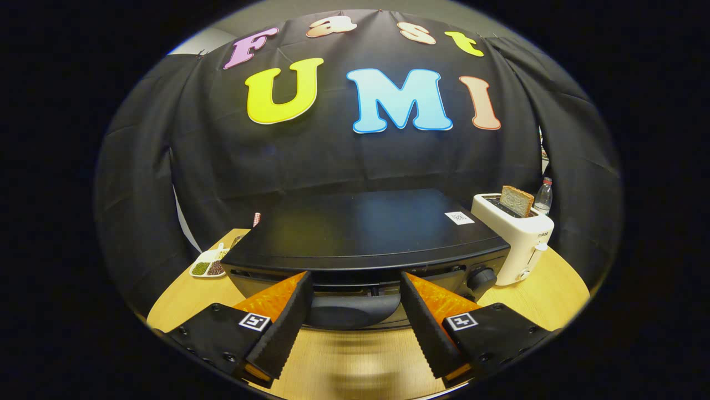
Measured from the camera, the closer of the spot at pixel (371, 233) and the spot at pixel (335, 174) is the spot at pixel (371, 233).
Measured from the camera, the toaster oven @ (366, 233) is nineteen centimetres away.
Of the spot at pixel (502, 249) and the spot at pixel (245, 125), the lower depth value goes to the spot at pixel (502, 249).
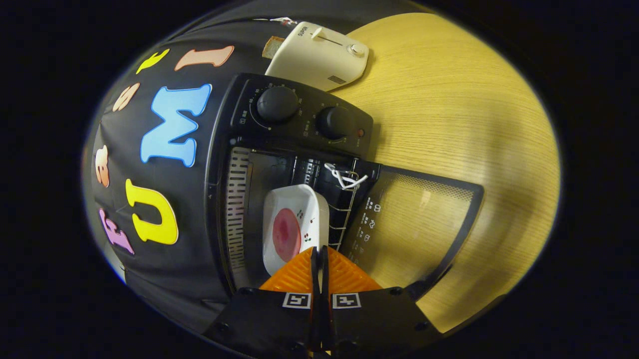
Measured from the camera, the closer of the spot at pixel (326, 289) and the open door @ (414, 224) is the spot at pixel (326, 289).
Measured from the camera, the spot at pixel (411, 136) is fifteen centimetres away.
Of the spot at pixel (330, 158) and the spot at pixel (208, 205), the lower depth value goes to the spot at pixel (208, 205).
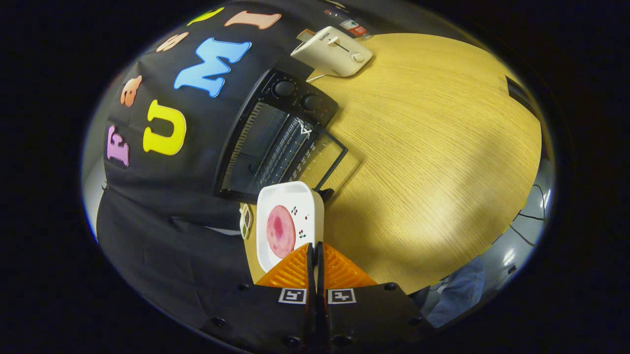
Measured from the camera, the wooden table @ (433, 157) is fifteen centimetres away.
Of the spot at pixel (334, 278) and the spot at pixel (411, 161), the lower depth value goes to the spot at pixel (334, 278).
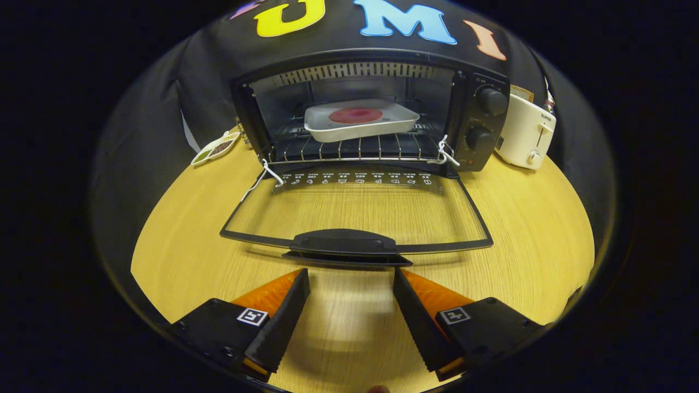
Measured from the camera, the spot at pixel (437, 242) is fifteen centimetres away.
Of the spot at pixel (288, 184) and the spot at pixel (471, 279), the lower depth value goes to the spot at pixel (471, 279).
